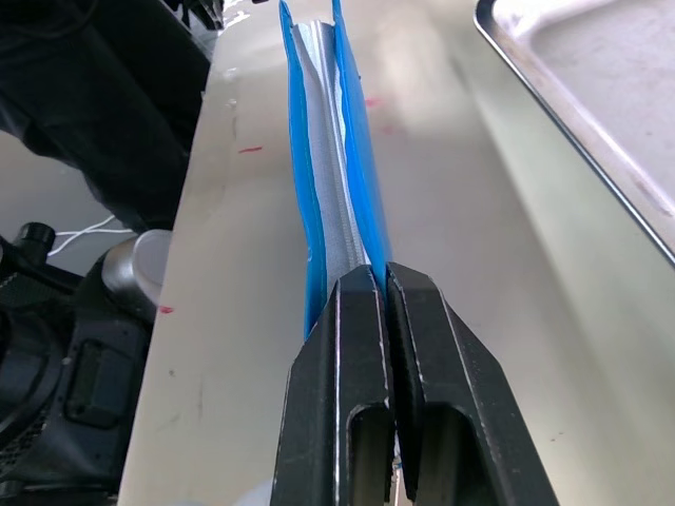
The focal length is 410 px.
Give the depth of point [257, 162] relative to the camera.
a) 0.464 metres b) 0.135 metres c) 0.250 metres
c)
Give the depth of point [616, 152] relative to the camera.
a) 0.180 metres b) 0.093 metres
a)
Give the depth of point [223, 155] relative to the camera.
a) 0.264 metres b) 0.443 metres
a)
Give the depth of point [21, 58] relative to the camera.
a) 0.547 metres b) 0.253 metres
a)
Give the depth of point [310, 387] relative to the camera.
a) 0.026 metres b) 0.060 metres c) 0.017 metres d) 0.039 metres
b)
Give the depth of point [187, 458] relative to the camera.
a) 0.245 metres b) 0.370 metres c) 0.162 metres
c)
